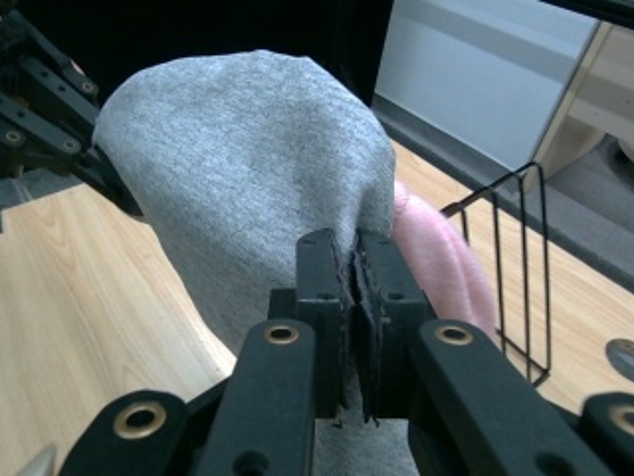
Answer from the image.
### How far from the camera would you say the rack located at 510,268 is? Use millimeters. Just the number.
487

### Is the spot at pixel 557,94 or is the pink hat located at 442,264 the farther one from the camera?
spot at pixel 557,94

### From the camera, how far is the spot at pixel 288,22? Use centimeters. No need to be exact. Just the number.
158

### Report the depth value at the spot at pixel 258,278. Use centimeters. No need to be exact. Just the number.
12

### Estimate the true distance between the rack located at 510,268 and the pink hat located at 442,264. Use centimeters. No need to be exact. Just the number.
28

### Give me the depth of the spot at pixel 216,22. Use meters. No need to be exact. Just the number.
1.40

